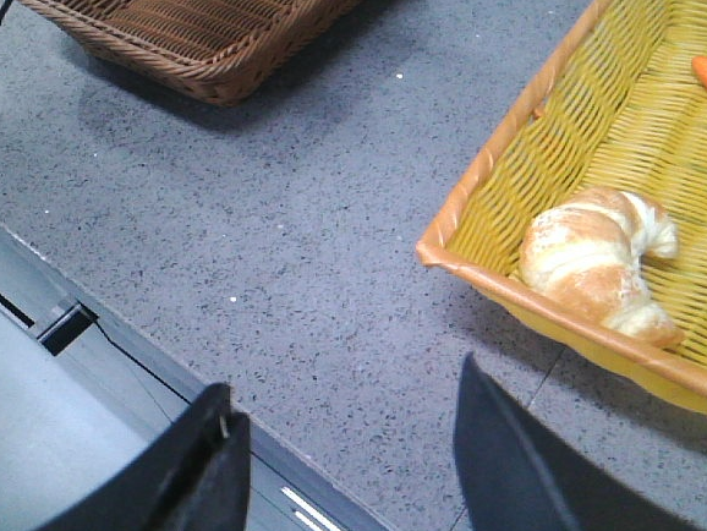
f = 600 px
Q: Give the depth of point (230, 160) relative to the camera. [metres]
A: It's about 0.445 metres away.
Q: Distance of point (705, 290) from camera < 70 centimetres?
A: yes
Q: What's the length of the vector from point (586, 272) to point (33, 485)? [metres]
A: I'd say 1.263 metres.
